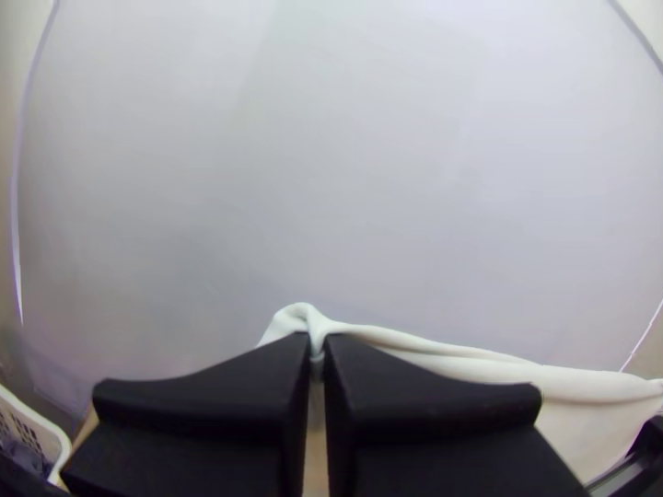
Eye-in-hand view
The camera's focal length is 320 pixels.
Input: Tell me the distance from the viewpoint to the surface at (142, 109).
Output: 37.6 centimetres
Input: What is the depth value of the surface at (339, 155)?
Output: 40.7 centimetres
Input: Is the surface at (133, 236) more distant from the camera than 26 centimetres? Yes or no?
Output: yes
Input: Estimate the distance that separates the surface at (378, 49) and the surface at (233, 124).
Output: 22.3 centimetres
